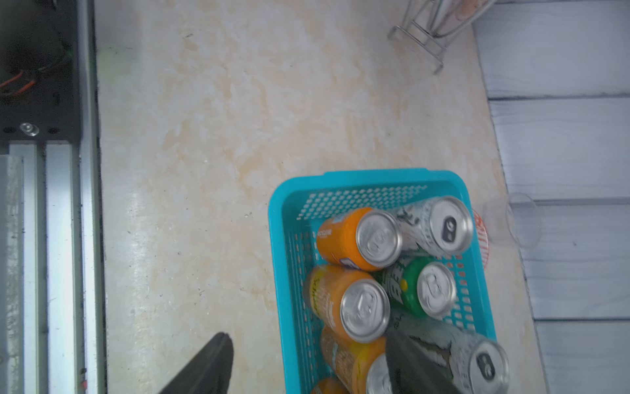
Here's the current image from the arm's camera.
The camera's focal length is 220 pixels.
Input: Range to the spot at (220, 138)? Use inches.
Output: I'd say 12.1 in.
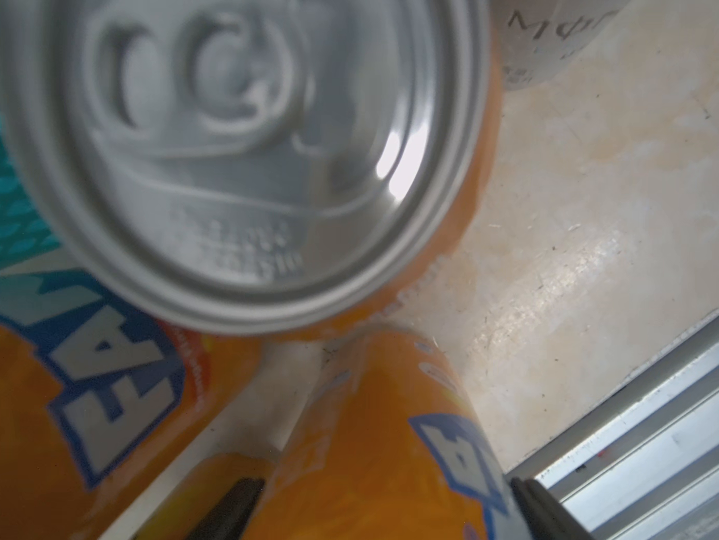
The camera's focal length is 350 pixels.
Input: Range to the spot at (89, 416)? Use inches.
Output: I'd say 2.7 in.
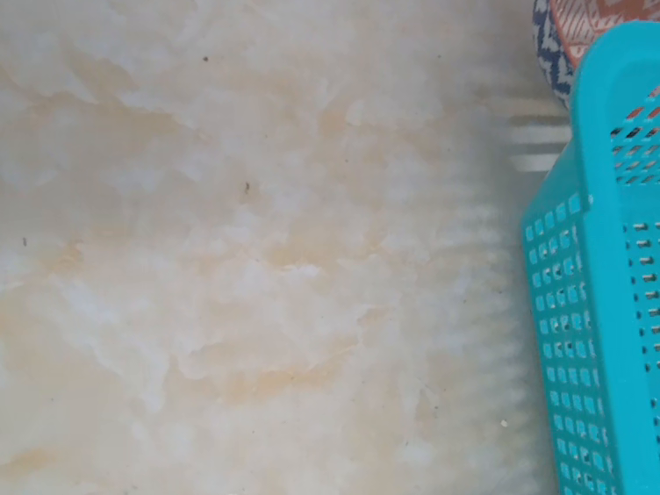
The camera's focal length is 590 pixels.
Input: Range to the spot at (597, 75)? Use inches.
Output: I'd say 7.6 in.
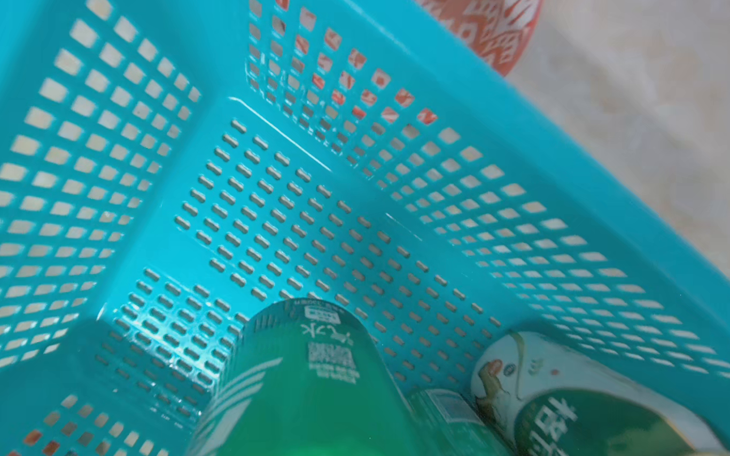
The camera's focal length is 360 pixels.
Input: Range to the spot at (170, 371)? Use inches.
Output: I'd say 8.1 in.
